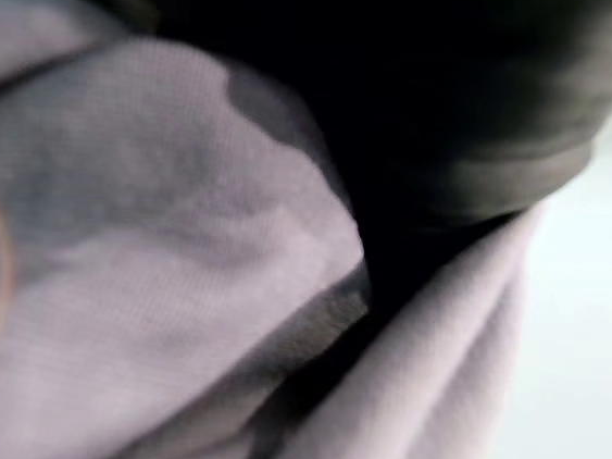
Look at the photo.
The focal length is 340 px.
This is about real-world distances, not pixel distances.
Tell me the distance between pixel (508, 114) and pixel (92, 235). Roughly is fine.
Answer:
7 cm
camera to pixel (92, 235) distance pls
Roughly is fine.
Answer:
6 cm
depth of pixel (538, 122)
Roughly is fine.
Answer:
6 cm
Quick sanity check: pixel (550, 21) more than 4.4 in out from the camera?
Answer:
no
